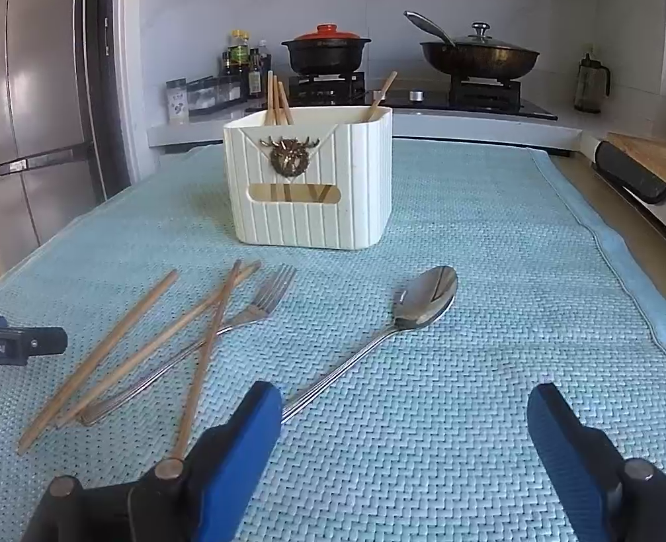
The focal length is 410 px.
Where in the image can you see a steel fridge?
(33, 62)

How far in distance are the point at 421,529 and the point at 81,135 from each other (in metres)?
1.166

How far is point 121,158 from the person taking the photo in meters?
0.903

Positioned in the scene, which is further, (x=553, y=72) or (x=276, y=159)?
(x=553, y=72)

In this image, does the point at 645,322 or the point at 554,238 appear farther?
the point at 554,238

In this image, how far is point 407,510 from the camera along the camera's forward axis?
0.166 meters

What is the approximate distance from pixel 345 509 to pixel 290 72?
1.414 metres

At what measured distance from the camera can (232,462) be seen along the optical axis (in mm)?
80

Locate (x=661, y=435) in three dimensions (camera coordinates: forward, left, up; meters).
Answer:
(0.167, -0.190, -0.100)

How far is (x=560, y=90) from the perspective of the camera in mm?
1107

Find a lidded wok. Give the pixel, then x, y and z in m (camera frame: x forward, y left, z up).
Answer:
(479, 57), at (0.825, -0.327, 0.513)

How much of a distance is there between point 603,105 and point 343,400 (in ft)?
4.060

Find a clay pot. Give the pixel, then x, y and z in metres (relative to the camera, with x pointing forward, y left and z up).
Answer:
(327, 49), at (0.960, 0.036, 0.578)

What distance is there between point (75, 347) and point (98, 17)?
0.874 meters

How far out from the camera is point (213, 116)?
97.2cm

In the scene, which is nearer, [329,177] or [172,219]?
[329,177]

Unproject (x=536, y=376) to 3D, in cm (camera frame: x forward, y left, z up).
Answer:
(22.8, -12.7, -6.8)

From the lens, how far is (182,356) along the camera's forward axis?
27.6 cm

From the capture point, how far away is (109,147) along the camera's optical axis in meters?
0.897

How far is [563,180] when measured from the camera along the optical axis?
1.874ft

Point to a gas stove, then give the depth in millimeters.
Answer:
[409,98], 903 millimeters
